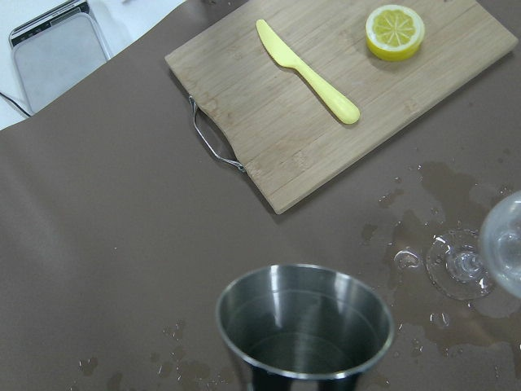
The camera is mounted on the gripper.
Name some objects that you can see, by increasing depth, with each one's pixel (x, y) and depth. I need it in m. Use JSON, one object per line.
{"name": "clear wine glass", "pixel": [464, 264], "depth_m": 0.377}
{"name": "yellow lemon half", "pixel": [393, 32], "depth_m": 0.410}
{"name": "yellow knife", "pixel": [336, 102], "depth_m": 0.411}
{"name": "wooden cutting board", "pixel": [288, 143], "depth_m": 0.414}
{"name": "gray digital scale", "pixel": [55, 50], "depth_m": 0.588}

